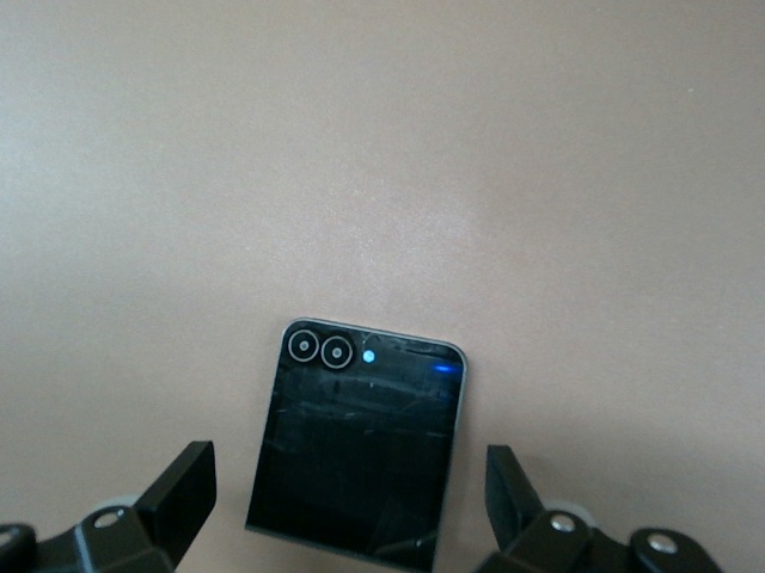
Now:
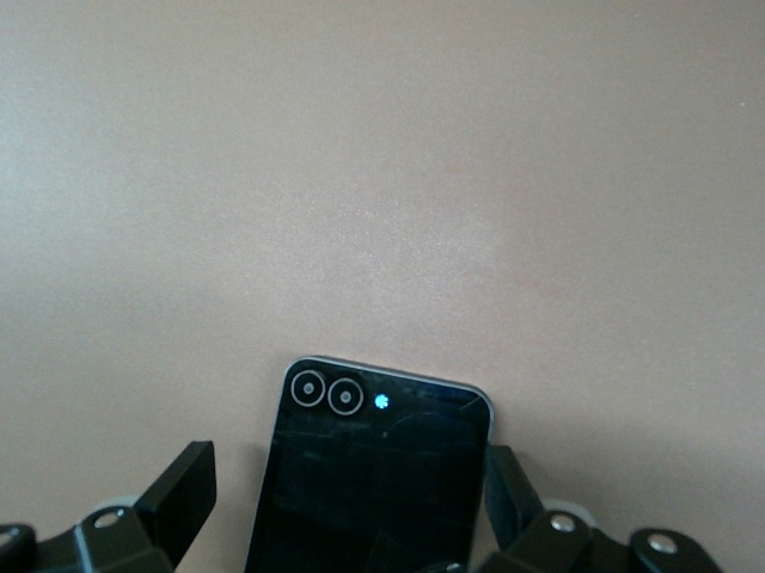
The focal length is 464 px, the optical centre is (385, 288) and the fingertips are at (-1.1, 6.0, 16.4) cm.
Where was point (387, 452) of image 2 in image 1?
[374, 402]
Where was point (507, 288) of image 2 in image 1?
[481, 256]
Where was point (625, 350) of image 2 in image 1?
[586, 311]
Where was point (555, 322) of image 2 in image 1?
[523, 287]
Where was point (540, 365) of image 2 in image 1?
[510, 325]
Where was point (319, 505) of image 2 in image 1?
[315, 450]
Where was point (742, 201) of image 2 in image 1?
[689, 177]
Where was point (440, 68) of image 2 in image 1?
[421, 58]
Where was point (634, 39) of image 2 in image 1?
[595, 31]
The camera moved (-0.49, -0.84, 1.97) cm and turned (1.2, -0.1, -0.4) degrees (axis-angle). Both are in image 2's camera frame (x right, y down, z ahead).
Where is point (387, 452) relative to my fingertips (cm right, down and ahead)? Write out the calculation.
Same point in image 1: (374, 402)
Lens distortion: small
Corrected for the turn = (374, 402) rotated by (-1.2, 0.1, 0.4) degrees = (374, 412)
Shift in y = 412 − 452 = -40 px
Pixels from centre = 412 − 288 = 124 px
Depth = (focal length × move down − pixels from centre × move ahead) ÷ shift = (464 × (-0.84) − 124 × 1.97) ÷ (-40) = (-389.76 − 244.28) ÷ (-40) = -634.04 ÷ (-40) = 15.9 cm
Right of the camera = (x − centre x) × depth ÷ focal length = (387 − 385) × 15.9 ÷ 464 = 0.1 cm
Down from the camera = (y − centre y) × depth ÷ focal length = (452 − 288) × 15.9 ÷ 464 = 5.6 cm
Offset = (right, down, depth) − fingertips = (0.1, 5.6, 15.9) − (-1.1, 6.0, 16.4) = (1.2, -0.4, -0.5) cm
Between the fingers? yes
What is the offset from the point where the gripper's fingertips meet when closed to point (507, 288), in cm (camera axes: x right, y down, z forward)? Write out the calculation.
Same point in image 1: (481, 256)
Lens distortion: small
Corrected for the turn = (481, 256) rotated by (-1.2, 0.1, 0.4) degrees = (482, 266)
Shift in x = 482 − 507 = -25 px
Pixels from centre = 482 − 385 = 97 px
Depth = (focal length × move right − pixels from centre × move ahead) ÷ shift = (464 × (-0.49) − 97 × 1.97) ÷ (-25) = (-227.36 − 191.09) ÷ (-25) = -418.45 ÷ (-25) = 16.7 cm
Right of the camera = (x − centre x) × depth ÷ focal length = (507 − 385) × 16.7 ÷ 464 = 4.4 cm
Down from the camera = (y − centre y) × depth ÷ focal length = (288 − 288) × 16.7 ÷ 464 = 0.0 cm
Offset = (right, down, depth) − fingertips = (4.4, 0.0, 16.7) − (-1.1, 6.0, 16.4) = (5.5, -6.0, 0.3) cm
Between the fingers? no
